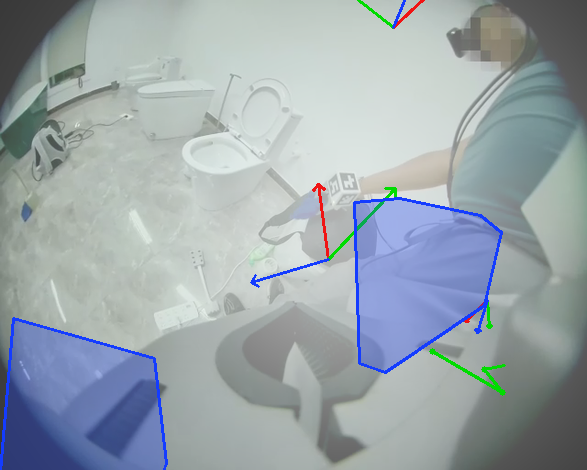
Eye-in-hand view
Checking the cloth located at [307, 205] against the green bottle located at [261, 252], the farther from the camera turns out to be the green bottle.
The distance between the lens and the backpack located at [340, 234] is 46 cm.
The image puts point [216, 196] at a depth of 77 cm.
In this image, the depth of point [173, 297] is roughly 56 cm.
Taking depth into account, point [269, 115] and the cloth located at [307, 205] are 59 cm apart.
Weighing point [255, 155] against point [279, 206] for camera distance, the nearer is point [255, 155].
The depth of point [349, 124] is 79 cm.
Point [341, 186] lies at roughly 33 cm from the camera.
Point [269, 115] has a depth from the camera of 61 cm.
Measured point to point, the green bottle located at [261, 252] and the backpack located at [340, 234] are 58 cm apart.
